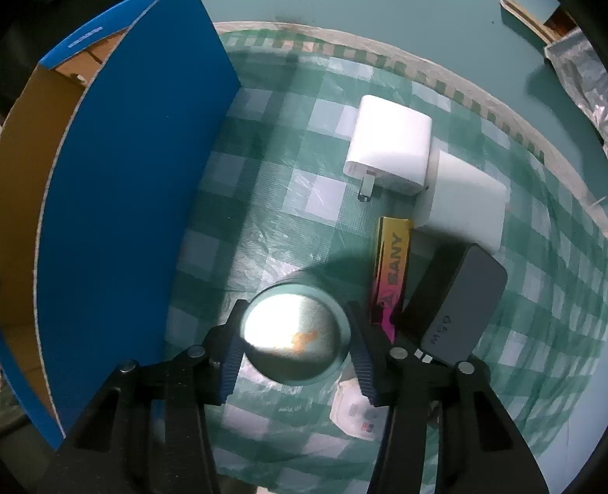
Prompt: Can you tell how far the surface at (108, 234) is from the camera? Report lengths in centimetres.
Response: about 8 centimetres

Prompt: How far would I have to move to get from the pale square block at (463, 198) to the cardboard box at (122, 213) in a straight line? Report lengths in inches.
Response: about 7 inches

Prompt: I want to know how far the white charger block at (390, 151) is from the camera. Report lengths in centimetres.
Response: about 12 centimetres

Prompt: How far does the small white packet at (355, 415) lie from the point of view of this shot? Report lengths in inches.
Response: about 5 inches

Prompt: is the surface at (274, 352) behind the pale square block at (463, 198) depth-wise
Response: nope

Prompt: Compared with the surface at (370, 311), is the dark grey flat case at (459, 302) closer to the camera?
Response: yep

